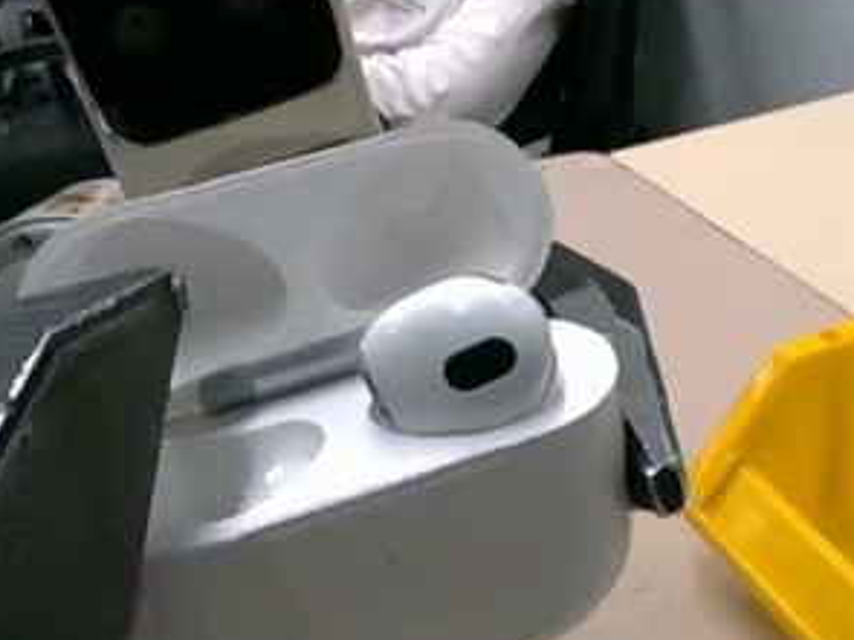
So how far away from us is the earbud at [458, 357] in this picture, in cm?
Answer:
The depth is 12.2 cm.
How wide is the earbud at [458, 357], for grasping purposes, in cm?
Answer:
2.1 cm
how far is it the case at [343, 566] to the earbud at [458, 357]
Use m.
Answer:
Best guess: 0.024 m.
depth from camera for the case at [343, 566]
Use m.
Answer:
Approximately 0.114 m.
